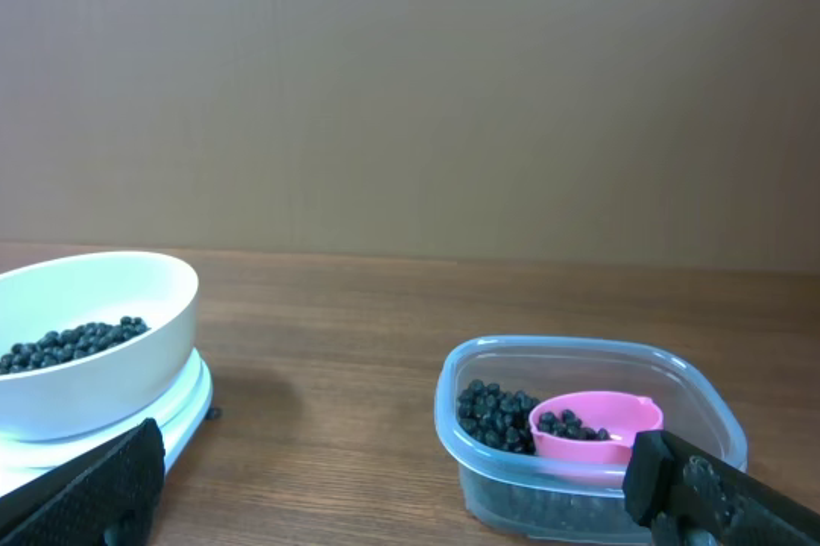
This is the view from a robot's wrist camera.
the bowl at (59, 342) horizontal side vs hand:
Left
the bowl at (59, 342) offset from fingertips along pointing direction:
22.5 cm
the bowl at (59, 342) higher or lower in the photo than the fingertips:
Higher
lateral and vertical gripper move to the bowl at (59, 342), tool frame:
Left: 24.8 cm; down: 12.0 cm
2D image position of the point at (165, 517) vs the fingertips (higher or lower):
Lower
